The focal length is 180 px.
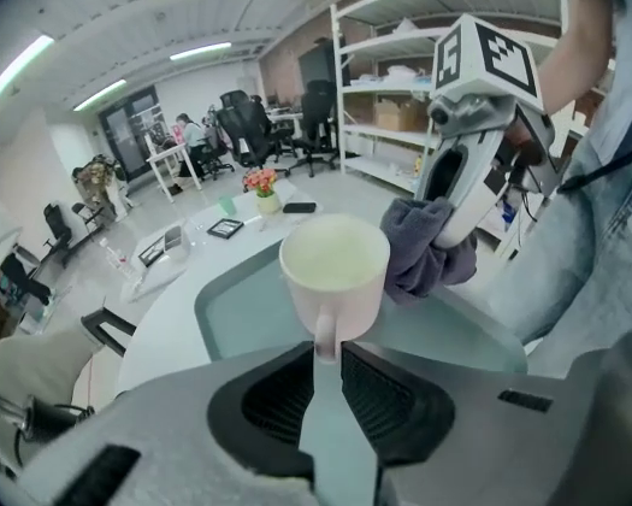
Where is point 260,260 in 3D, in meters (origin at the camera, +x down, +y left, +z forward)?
(0.011, 0.079, 0.253)

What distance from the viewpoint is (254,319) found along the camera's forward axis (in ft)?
0.649

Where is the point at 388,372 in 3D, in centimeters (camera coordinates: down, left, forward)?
(5.2, -3.1, 6.7)

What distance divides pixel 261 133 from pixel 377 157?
4.903 feet

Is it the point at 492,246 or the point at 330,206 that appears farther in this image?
the point at 330,206

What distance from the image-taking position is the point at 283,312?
7.90 inches

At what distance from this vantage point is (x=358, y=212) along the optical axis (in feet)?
5.215

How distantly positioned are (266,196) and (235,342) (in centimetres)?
72.0

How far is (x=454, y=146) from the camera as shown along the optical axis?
126mm

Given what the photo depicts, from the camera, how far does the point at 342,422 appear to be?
11.4cm

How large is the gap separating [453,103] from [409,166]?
211.5cm

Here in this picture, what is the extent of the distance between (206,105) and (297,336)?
5276 millimetres

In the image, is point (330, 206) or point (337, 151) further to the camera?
point (337, 151)

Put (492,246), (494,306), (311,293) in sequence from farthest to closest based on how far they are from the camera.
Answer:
(492,246), (494,306), (311,293)

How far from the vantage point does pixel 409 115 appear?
1279 millimetres

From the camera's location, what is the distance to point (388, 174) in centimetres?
176.8

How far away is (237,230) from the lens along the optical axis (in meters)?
0.758

